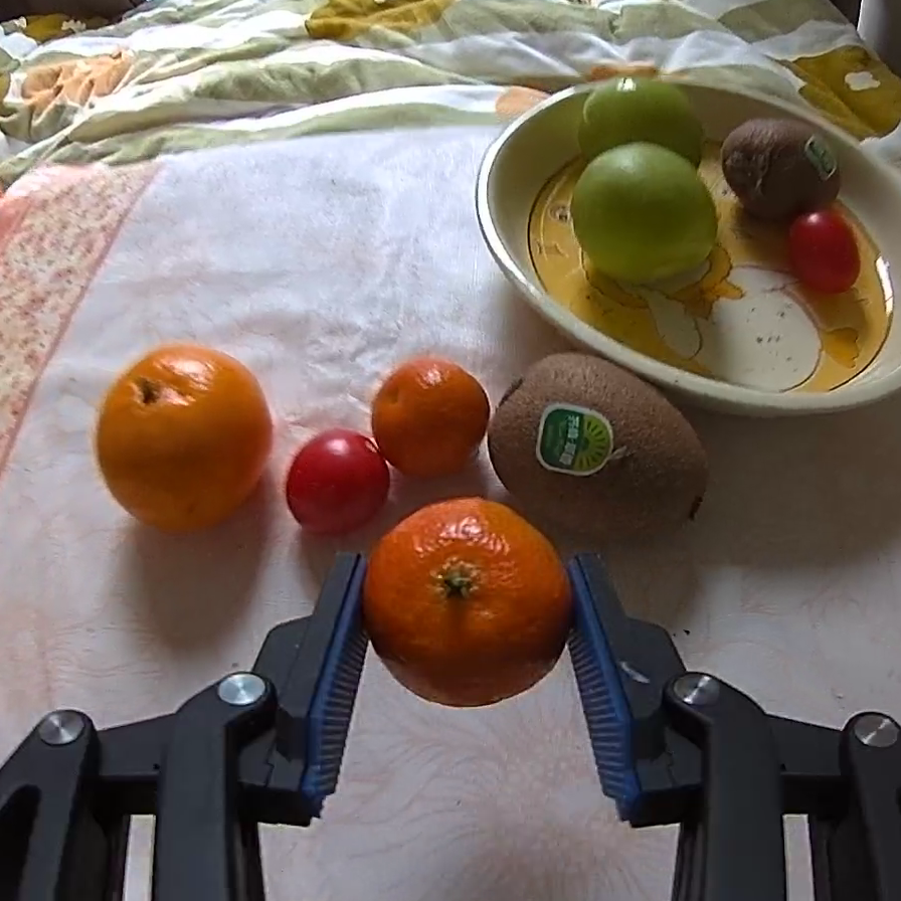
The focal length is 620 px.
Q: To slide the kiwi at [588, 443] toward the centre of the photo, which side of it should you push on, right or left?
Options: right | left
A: right
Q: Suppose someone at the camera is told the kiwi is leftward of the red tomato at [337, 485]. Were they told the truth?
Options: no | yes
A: no
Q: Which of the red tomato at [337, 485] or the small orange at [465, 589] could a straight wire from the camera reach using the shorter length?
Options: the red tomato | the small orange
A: the small orange
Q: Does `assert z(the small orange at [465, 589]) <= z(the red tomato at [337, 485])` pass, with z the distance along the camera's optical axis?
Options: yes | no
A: yes
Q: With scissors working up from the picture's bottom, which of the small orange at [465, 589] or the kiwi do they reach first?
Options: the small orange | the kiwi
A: the small orange
